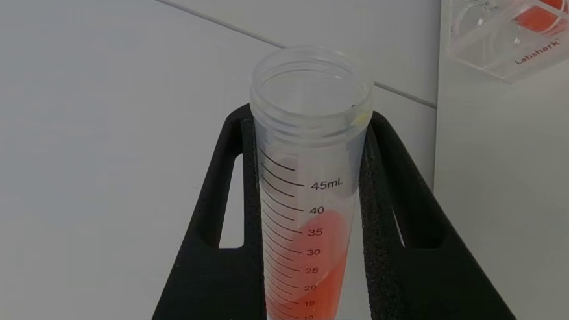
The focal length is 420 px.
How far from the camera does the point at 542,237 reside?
33.2 cm

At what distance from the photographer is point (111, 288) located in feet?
1.06

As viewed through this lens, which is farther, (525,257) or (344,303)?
(344,303)

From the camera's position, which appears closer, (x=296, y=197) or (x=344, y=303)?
(x=296, y=197)

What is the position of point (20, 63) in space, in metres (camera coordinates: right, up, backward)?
(-0.227, 0.082, -0.345)

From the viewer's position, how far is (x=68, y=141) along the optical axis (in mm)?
344

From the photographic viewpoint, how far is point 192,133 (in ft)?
1.25

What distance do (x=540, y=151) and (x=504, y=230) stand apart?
0.238ft

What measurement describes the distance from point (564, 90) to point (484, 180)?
0.10 meters

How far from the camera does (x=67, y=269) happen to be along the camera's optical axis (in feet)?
1.04

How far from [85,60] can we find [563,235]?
16.23 inches

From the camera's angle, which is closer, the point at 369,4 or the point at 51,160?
the point at 51,160

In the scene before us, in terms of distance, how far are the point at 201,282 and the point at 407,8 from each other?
509 millimetres

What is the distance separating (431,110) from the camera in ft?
1.59

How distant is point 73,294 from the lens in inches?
12.31

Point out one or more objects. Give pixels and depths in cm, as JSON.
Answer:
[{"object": "tube", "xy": [310, 164], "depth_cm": 11.3}]

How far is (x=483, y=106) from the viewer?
1.324 feet

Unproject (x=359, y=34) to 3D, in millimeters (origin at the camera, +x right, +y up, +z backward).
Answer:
(86, 144, -473)
